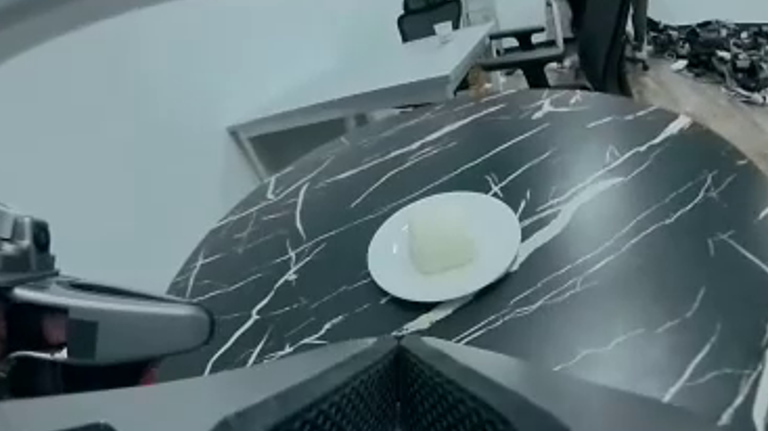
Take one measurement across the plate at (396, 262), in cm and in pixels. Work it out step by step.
Actual size ~ 15.2 cm
Opposite edges: (367, 261), (519, 233)
Size in pixels = sqrt((519 - 367)**2 + (261 - 233)**2) = 155 px
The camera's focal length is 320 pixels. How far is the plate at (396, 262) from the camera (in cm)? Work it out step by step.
Distance = focal length * actual size / size in pixels = 320 * 15.2 / 155 = 31.4 cm
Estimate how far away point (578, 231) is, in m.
0.27
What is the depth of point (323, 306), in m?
0.29
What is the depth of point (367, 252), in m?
0.34
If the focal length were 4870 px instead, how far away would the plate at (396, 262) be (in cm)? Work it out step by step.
Distance = focal length * actual size / size in pixels = 4870 * 15.2 / 155 = 477.6 cm
